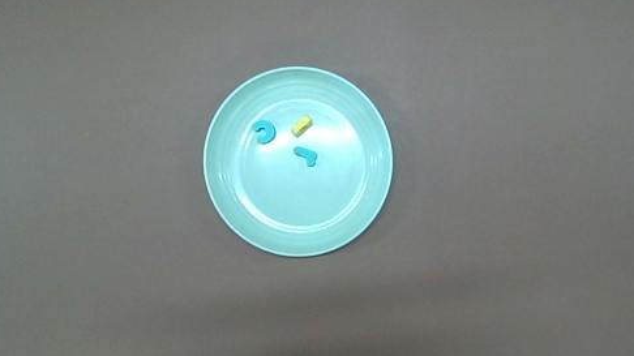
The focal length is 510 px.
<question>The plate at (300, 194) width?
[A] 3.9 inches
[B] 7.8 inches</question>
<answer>B</answer>
